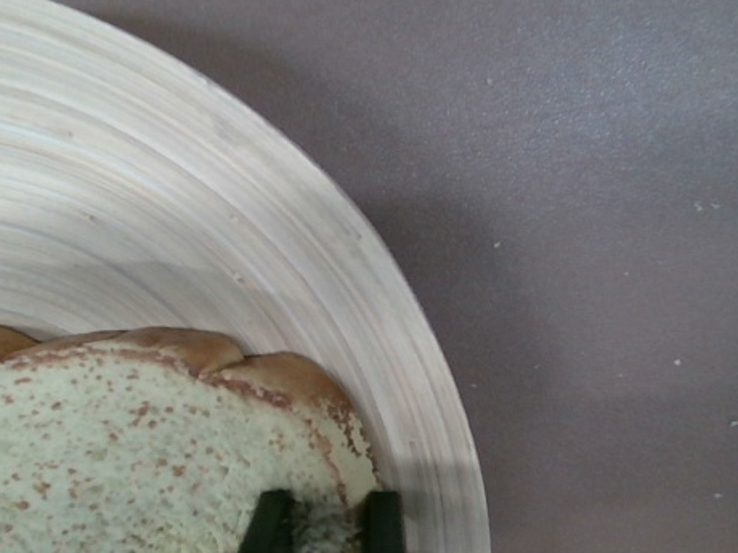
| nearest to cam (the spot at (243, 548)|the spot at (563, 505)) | spot at (243, 548) |
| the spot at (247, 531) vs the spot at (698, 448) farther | spot at (698, 448) |
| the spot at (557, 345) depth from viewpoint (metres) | 0.187 |
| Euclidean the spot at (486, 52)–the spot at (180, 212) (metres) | 0.095 |
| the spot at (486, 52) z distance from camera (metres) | 0.175 |
